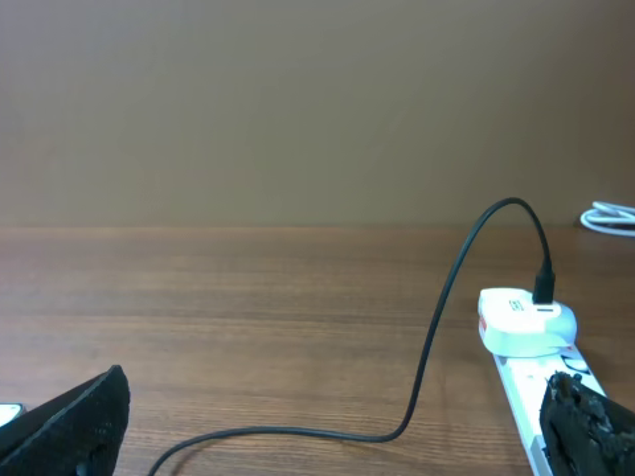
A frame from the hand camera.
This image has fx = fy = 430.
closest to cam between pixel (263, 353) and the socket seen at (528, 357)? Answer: socket seen at (528, 357)
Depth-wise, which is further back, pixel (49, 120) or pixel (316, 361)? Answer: pixel (49, 120)
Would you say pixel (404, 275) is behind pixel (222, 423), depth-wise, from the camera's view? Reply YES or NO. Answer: YES.
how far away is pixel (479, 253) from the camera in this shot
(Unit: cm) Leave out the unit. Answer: 53.4
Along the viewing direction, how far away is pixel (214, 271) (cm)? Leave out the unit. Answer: 52.9
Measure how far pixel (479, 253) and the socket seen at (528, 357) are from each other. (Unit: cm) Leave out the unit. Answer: 23.0
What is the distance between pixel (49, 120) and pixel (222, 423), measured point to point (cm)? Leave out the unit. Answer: 52.0
